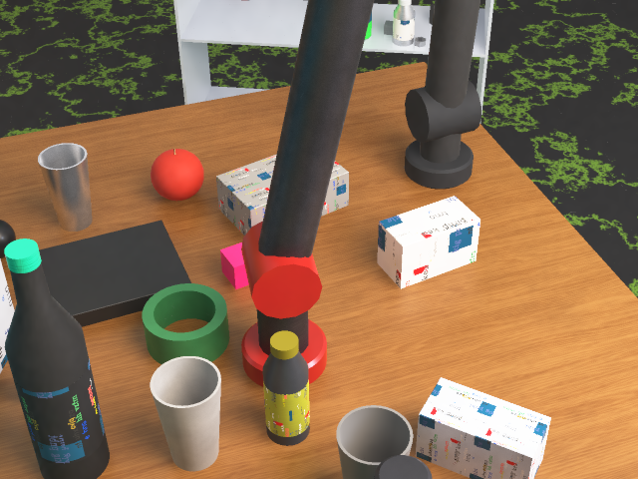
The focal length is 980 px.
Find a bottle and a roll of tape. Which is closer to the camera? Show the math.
Bottle: at (286, 390), depth ≈ 104.4 cm
Roll of tape: at (181, 308), depth ≈ 125.2 cm
Compare the depths: 104.4 < 125.2
Closer: bottle
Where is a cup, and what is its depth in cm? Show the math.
Position in the image: (68, 184)
Endpoints: (58, 143), (86, 228)
Size in pixels = sqrt((86 - 58)^2 + (228 - 143)^2) = 89 px
True size ≈ 12.6 cm
Distance = focal length * true size / size in pixels = 980 * 12.6 / 89 = 138.7 cm
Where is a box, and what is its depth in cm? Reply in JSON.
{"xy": [112, 271], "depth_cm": 130.2}
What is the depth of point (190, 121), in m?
1.64
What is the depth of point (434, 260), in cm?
130.6
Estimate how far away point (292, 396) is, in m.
1.05
